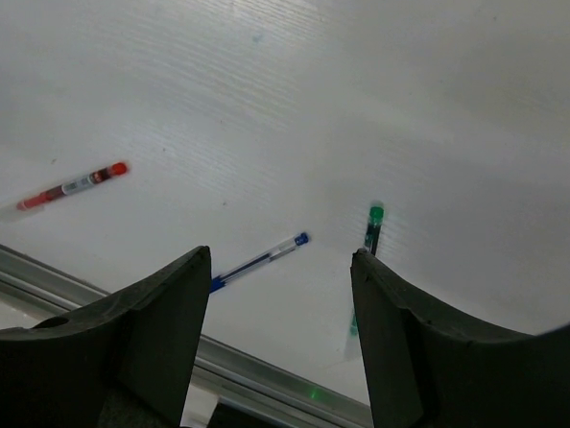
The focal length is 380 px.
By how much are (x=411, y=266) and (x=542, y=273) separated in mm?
91

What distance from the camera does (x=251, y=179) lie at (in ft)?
0.912

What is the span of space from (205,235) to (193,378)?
166mm

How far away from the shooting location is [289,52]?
0.775ft

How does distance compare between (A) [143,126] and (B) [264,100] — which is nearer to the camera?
(B) [264,100]

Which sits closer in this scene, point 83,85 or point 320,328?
point 83,85

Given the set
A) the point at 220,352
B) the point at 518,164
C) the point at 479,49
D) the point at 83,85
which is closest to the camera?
the point at 479,49

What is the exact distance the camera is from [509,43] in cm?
21.0

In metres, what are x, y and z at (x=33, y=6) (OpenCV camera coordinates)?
(-0.172, -0.142, 0.257)

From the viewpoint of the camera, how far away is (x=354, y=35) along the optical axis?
225mm

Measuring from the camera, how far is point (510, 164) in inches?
9.34

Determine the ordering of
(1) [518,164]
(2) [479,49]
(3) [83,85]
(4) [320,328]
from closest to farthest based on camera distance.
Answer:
(2) [479,49]
(1) [518,164]
(3) [83,85]
(4) [320,328]

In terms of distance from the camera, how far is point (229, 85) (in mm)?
253

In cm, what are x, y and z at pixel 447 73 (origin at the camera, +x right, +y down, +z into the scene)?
(9.9, -8.5, 22.3)

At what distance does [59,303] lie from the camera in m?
0.376

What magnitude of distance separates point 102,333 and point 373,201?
22.1 cm

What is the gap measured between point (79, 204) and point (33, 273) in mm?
105

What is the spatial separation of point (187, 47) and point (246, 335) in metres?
0.241

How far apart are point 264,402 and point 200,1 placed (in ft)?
1.159

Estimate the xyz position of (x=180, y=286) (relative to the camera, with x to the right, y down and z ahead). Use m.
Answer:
(-0.031, 0.021, 0.112)

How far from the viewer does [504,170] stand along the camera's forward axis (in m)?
0.239

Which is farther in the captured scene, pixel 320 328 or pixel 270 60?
pixel 320 328

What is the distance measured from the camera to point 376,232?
0.273 meters
